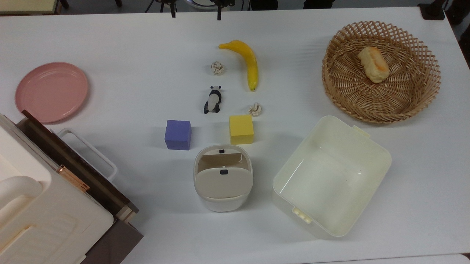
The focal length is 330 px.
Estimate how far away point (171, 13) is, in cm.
66.1
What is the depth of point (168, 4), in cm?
64.4
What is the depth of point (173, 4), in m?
0.652
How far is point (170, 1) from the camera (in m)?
0.629
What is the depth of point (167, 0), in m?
0.627
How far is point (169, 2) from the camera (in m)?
0.630
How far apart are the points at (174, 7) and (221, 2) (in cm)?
9.8
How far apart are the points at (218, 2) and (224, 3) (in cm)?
1.7
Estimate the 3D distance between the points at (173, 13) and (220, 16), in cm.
9.5
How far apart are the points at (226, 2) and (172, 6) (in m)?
0.106
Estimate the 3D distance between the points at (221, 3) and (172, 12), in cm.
10.3
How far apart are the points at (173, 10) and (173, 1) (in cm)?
2.7
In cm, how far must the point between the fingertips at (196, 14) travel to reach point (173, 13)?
4.7
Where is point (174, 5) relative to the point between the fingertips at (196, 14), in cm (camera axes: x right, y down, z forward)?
-4.1, -1.1, -1.9
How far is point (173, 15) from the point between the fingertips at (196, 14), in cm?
4.7
